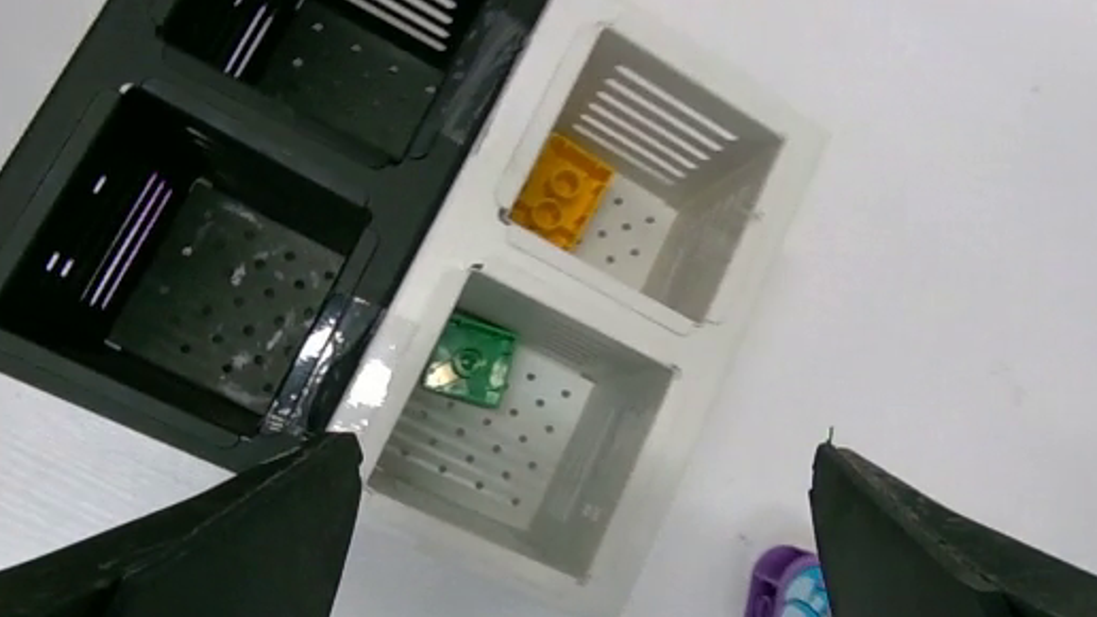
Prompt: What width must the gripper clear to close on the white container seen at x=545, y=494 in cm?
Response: 10.5 centimeters

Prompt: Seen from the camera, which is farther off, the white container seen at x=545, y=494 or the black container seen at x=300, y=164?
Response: The white container

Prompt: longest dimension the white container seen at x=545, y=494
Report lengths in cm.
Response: 18.4 centimeters

